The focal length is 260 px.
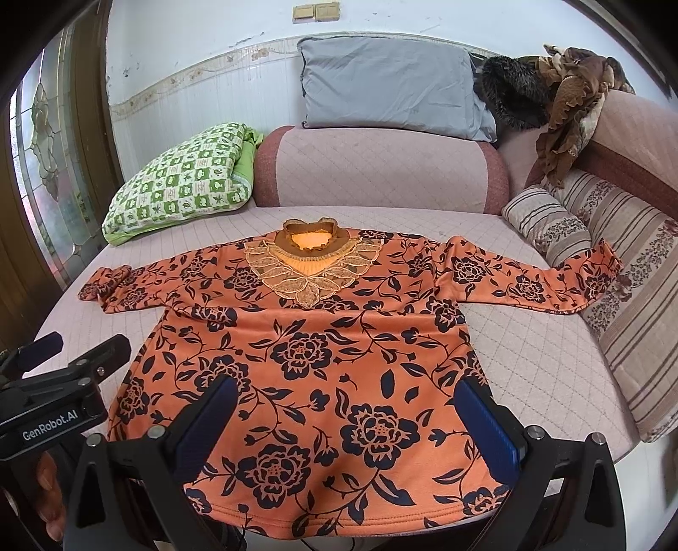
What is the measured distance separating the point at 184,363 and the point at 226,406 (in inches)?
9.49

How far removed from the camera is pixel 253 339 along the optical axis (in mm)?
318

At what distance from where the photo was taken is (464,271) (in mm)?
430

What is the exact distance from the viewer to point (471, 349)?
30.3cm

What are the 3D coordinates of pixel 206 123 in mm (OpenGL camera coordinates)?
(-573, 721, -810)

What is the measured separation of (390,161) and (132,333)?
73.1 cm

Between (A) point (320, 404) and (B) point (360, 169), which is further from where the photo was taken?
(B) point (360, 169)

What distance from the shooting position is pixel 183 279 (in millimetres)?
415

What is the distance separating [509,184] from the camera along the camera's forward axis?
26.85 inches

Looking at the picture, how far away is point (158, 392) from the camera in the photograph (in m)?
0.251

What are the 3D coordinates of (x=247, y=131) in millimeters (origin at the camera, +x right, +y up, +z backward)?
(-339, 585, -753)

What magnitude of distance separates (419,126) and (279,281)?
659mm

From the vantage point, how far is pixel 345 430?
235 mm

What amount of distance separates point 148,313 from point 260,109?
84.7 cm

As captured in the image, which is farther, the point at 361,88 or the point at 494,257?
the point at 361,88

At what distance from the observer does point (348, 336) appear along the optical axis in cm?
32.7

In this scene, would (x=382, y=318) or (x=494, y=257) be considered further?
(x=494, y=257)

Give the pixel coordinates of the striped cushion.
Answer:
[639, 311]
